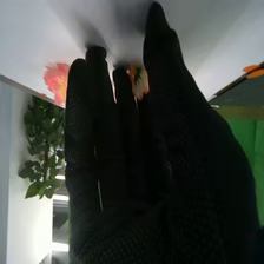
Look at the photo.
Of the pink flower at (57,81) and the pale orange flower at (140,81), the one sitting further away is the pink flower.
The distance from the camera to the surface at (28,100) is 2.41 metres.
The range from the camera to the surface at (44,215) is 2.83 metres.
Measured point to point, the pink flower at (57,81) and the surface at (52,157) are 2.89 metres apart.
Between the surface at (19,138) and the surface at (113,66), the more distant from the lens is the surface at (19,138).
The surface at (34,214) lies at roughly 2.61 metres from the camera.
